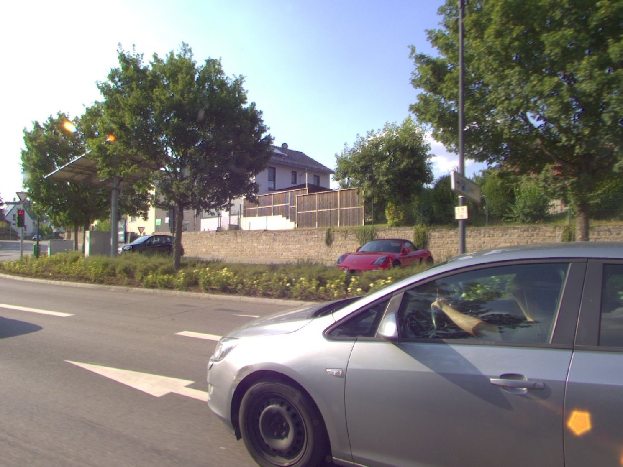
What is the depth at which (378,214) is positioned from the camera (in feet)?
102

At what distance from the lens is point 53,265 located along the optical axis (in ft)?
55.2

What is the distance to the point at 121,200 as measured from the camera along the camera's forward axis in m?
21.0

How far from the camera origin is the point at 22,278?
15.3 metres

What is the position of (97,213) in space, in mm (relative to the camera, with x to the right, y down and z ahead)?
(-10990, -986, 20286)

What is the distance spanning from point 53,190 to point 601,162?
67.4ft

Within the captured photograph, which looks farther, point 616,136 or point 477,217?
point 477,217

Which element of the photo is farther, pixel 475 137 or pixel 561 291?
pixel 475 137

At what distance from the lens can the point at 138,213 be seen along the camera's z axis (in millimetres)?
21845

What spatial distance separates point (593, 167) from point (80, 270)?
15390mm

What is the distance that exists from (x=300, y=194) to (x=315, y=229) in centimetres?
575

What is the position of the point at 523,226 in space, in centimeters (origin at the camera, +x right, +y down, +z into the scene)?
(935, -28, 1910)

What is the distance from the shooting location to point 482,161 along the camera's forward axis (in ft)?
38.8

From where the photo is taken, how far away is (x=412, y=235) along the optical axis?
22670 mm

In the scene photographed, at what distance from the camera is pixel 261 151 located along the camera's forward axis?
586 inches

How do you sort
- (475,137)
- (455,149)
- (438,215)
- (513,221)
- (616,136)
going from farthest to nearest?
(438,215) > (513,221) > (455,149) > (475,137) > (616,136)

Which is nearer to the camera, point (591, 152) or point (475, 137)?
point (591, 152)

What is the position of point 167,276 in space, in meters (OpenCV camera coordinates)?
(-4.23, 1.22, 11.71)

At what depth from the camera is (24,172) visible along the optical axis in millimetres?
18639

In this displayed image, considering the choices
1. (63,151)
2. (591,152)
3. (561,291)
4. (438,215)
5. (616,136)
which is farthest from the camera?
(438,215)

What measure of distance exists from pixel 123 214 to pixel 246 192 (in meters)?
6.46

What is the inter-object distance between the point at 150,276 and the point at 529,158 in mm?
10786

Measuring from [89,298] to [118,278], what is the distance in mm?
3050
